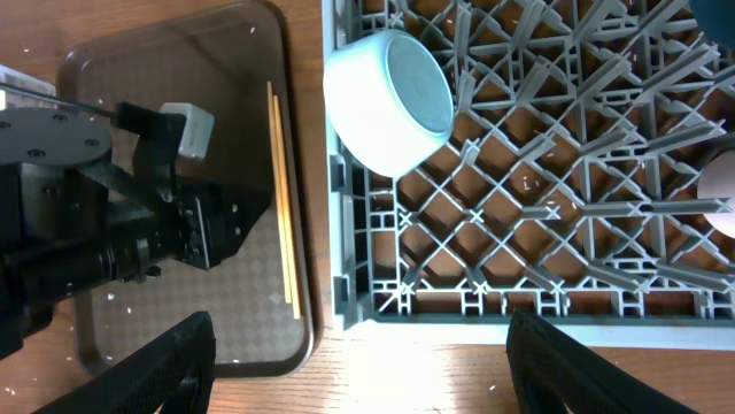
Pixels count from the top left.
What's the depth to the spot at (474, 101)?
The spot at (474, 101) sits about 36.0 cm away.
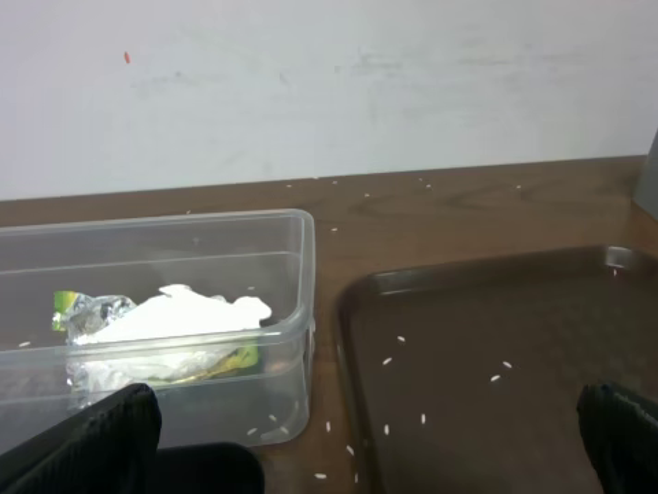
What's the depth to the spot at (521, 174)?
The spot at (521, 174) sits about 57.8 cm away.
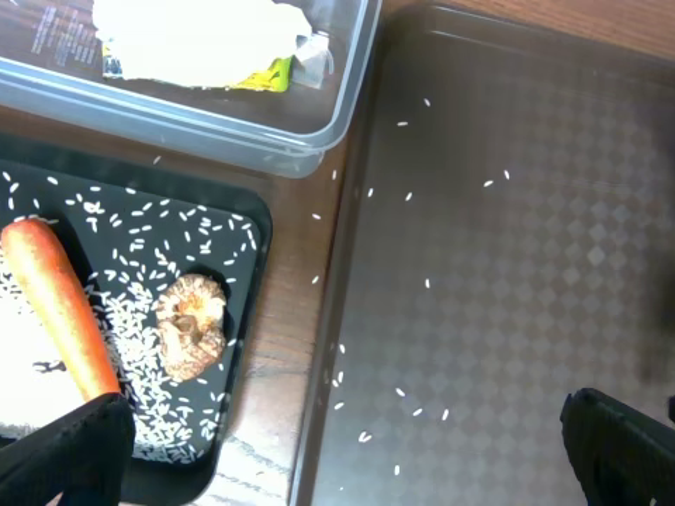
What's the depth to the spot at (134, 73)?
The spot at (134, 73) sits about 30.2 cm away.
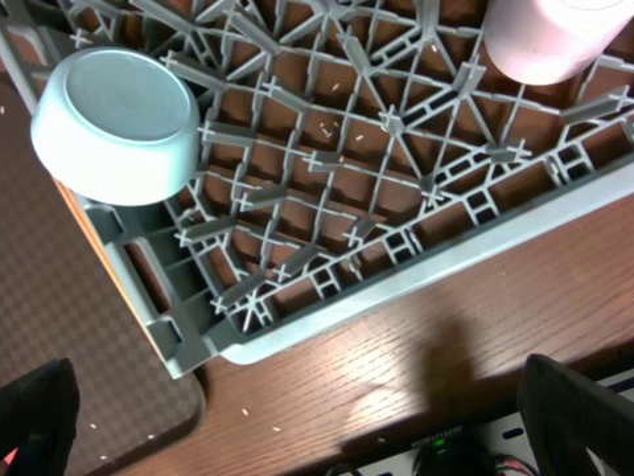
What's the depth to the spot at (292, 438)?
The spot at (292, 438) sits about 40.7 cm away.
